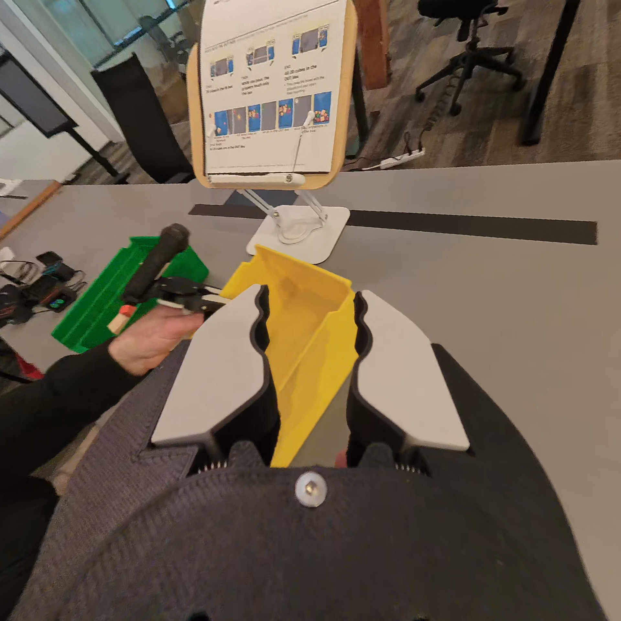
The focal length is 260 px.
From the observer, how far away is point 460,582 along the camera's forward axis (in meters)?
0.039

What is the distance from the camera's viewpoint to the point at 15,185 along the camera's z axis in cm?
180.5

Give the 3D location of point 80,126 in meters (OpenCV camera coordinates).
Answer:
(-3.641, -2.914, 4.122)

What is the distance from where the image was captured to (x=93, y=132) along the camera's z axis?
14.059 feet

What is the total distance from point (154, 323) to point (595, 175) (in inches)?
28.64

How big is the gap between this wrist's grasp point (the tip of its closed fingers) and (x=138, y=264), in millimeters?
709

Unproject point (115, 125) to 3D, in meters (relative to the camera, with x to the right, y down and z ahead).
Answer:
(-3.138, -2.972, 4.189)

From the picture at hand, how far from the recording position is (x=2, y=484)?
1.094 ft

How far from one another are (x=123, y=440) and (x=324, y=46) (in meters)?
0.484

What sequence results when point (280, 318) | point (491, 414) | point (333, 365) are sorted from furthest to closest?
1. point (280, 318)
2. point (333, 365)
3. point (491, 414)

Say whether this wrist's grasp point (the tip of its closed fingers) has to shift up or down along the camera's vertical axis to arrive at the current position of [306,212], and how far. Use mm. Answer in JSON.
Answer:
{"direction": "up", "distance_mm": 228}

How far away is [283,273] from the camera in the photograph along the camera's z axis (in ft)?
1.387

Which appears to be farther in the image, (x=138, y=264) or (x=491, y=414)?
(x=138, y=264)

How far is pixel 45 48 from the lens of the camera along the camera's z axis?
343.9 cm

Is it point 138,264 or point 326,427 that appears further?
point 138,264

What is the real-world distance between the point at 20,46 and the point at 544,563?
20.851 ft

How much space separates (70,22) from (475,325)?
258.57 inches

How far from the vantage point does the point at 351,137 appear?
2068 mm

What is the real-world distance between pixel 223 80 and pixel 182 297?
390 millimetres

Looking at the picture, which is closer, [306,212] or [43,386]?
[43,386]

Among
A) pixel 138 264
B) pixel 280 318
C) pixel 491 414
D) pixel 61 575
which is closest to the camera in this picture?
pixel 61 575

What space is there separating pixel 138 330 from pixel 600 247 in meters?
0.651

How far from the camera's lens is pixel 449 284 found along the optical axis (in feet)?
1.376

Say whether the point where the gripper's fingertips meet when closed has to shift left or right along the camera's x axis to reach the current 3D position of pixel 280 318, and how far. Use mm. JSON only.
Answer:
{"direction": "left", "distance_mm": 53}

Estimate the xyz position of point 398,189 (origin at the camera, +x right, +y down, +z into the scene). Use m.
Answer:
(0.193, -0.265, 0.572)

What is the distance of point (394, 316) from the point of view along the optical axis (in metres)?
0.105

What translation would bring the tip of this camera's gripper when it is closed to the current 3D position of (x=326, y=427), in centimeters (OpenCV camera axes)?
(2.2, 17.6, 22.6)
